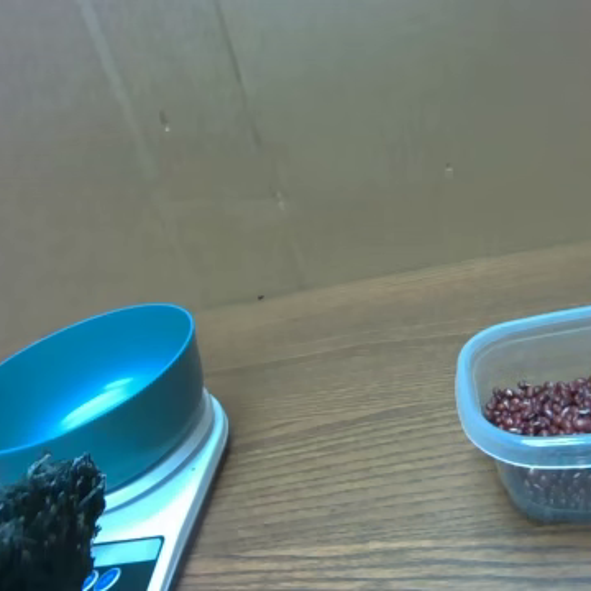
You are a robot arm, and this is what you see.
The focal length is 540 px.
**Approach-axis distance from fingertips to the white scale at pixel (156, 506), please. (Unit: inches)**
Approximately 7 in.

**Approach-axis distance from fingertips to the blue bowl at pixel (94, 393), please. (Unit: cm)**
Approximately 29 cm.

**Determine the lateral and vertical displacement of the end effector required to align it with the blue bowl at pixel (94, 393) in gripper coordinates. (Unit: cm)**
22 cm left, then 18 cm down.

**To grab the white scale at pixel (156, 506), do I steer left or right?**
Left.

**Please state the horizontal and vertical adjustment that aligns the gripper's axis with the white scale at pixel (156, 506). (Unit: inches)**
5 in left, then 8 in down.

